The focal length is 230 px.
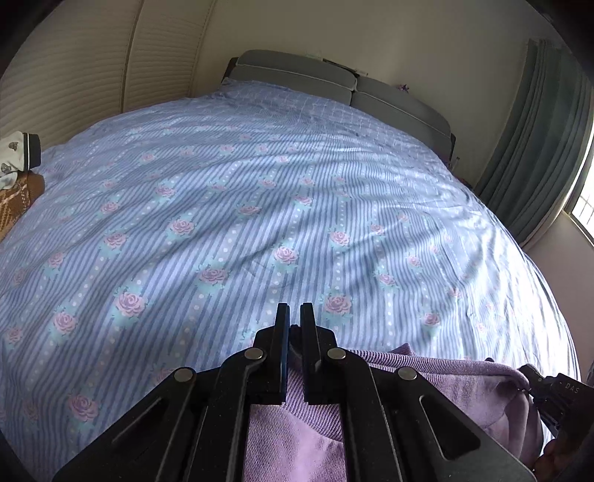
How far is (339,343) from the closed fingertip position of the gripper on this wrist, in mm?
54

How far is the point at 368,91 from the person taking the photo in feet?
4.304

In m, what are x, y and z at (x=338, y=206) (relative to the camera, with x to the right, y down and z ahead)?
(0.057, -0.059, 0.289)

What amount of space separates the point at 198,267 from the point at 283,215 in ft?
0.364

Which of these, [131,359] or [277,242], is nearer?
[131,359]

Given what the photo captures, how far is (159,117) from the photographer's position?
1.493ft

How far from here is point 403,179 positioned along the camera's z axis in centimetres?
50.5

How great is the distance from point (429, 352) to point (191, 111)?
31.09 inches

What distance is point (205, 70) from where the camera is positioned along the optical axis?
1.451 metres

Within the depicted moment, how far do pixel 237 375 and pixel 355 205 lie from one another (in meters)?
0.283

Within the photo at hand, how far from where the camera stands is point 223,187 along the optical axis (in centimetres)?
26.0

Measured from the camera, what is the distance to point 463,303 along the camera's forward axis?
0.221m

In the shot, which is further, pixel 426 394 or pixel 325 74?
pixel 325 74

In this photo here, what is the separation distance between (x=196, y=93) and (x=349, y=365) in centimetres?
233.6

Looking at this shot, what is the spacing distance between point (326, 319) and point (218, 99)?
45.76 inches

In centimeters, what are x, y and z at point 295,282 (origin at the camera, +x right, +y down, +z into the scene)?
(0.1, 2.6, 18.9)

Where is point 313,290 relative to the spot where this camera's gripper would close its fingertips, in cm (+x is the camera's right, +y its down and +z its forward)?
(1.6, -0.3, 5.6)

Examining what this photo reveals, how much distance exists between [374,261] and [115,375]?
25.2 cm

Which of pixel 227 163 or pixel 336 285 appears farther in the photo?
pixel 227 163

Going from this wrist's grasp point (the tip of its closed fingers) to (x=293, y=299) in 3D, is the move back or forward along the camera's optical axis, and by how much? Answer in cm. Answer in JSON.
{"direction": "forward", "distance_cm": 4.7}

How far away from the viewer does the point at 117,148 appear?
0.938 feet

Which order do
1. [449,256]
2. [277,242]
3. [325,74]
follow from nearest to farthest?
[277,242], [449,256], [325,74]

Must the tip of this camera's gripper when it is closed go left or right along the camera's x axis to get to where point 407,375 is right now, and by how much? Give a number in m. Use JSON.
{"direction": "right", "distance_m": 0.037}

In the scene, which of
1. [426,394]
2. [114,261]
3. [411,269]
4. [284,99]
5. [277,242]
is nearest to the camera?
[426,394]

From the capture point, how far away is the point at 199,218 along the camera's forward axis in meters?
0.210

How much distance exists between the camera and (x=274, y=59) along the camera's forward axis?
4.028 feet

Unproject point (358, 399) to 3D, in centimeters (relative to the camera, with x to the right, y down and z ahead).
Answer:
(1.8, 4.1, 5.2)
